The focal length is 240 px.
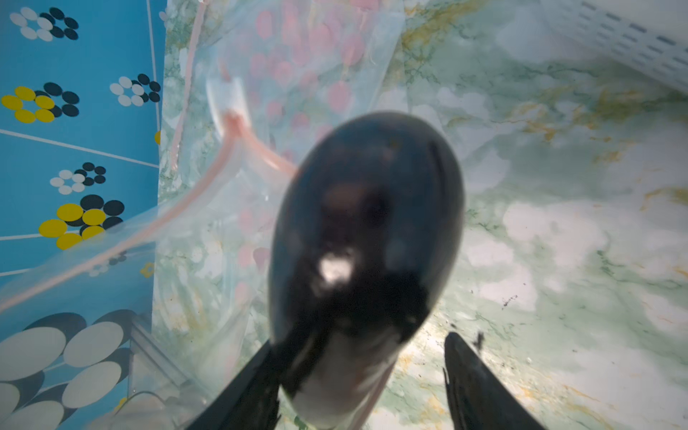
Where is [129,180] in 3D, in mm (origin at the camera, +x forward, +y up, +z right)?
(440, 52, -420)

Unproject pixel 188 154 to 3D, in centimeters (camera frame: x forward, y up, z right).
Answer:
(37.4, 8.2, -26.5)

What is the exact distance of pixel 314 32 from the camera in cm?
25.8

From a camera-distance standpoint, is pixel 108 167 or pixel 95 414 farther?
pixel 95 414

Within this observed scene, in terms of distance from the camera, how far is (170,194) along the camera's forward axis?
0.402m

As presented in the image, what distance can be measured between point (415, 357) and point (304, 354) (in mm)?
177

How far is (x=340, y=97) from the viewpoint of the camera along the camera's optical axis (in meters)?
0.244

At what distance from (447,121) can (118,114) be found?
537 millimetres

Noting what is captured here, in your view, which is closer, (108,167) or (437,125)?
(437,125)

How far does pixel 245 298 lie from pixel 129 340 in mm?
379

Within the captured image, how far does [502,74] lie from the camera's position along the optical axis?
7.11 inches

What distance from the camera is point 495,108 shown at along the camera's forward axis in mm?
183

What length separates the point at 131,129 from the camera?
429mm

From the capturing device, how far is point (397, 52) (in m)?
0.217

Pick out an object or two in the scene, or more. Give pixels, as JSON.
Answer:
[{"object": "eggplant", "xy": [366, 208]}]

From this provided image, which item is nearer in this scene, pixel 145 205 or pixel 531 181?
pixel 531 181

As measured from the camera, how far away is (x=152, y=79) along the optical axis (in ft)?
1.425

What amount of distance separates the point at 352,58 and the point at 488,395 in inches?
10.11
